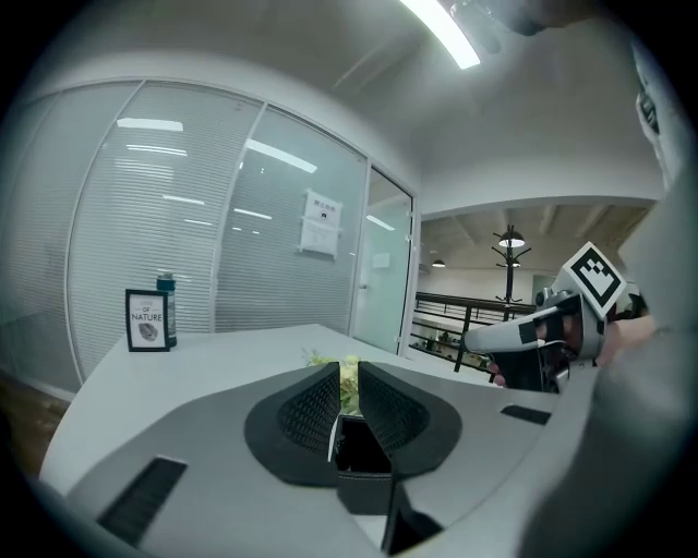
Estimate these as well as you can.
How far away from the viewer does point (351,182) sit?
1.42m
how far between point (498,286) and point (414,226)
3.38m
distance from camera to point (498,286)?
3.41m
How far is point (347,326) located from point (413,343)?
1.55m
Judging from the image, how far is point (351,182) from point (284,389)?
1.68m
